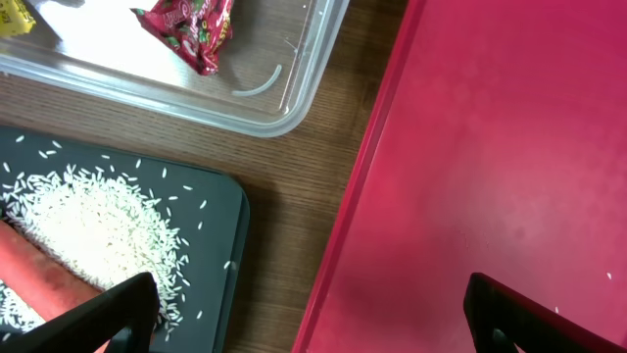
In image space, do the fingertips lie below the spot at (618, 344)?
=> no
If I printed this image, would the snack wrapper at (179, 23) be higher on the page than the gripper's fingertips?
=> yes
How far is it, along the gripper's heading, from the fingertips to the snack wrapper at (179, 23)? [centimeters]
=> 13.1 cm
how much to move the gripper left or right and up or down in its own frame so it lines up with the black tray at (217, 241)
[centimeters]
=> 7.1 cm to the left / 7.3 cm down
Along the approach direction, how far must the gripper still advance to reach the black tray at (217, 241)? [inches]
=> 4.6 in
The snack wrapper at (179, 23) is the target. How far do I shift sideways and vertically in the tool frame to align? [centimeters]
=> 7.7 cm to the left / 7.2 cm up
